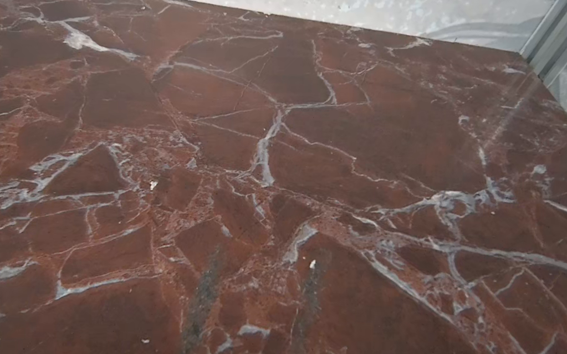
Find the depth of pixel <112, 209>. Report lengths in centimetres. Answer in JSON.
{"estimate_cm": 20.1}
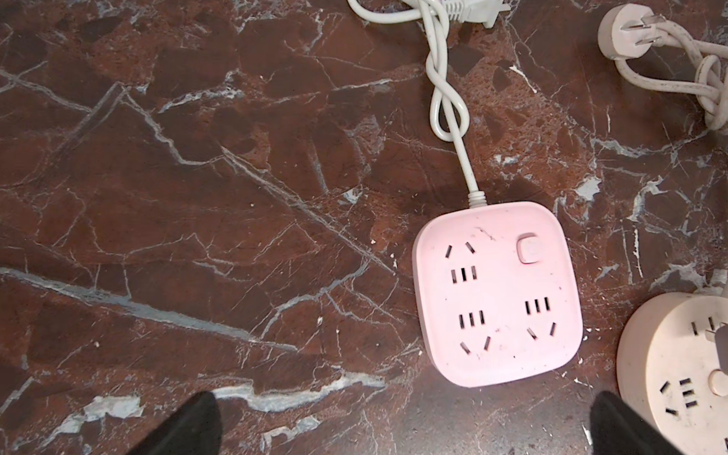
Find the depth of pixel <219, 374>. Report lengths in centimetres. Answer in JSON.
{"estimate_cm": 25.3}
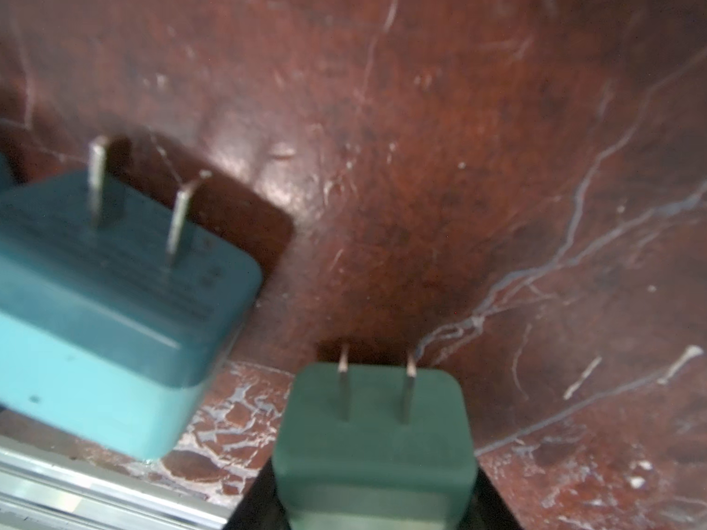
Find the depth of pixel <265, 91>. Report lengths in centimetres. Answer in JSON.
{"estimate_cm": 5.7}
